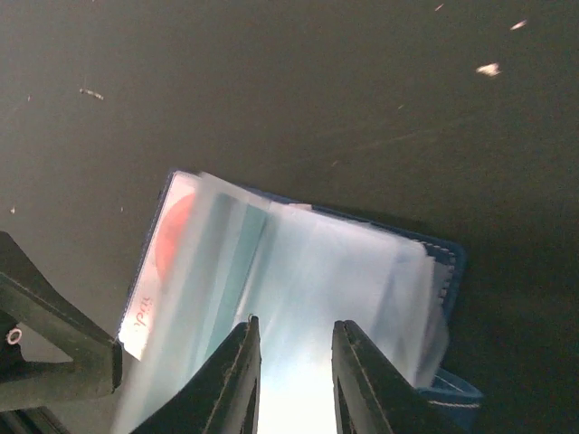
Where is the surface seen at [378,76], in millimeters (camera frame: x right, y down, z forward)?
(40, -61, 151)

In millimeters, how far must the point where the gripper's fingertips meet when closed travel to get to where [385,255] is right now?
48

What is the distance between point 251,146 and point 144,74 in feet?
0.396

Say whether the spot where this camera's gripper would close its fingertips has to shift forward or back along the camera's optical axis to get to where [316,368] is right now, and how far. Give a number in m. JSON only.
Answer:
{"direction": "forward", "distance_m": 0.030}

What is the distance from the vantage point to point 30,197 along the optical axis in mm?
298

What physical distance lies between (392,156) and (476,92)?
0.123ft

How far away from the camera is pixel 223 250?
0.152 meters

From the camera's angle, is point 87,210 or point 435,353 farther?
point 87,210

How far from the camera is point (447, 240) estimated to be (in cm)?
12.5

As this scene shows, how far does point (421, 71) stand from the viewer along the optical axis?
0.142 metres

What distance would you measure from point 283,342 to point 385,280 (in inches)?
1.81

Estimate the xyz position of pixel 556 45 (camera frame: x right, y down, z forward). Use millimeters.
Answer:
(92, -59, 119)

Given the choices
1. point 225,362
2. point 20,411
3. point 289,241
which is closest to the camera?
point 225,362

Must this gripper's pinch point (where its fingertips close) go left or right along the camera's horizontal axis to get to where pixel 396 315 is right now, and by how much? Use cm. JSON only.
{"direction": "right", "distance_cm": 3.5}

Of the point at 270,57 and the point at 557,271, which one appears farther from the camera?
the point at 270,57

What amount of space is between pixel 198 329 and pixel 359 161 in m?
0.099

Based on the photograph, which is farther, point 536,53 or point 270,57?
point 270,57

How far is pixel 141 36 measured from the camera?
0.257 metres

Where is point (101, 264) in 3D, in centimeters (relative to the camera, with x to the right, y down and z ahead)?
(-11.9, 3.0, 22.7)

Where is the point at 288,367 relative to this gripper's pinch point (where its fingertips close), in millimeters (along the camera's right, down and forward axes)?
(-2, 23, 37)

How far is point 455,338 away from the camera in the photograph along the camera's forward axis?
117mm

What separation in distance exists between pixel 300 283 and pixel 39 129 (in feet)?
1.006

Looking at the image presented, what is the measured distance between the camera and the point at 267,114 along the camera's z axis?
0.589ft

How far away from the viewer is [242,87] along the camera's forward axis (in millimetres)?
192

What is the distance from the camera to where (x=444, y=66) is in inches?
5.42

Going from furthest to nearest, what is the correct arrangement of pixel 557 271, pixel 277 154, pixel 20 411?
pixel 20 411, pixel 277 154, pixel 557 271

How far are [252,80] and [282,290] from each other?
0.376 ft
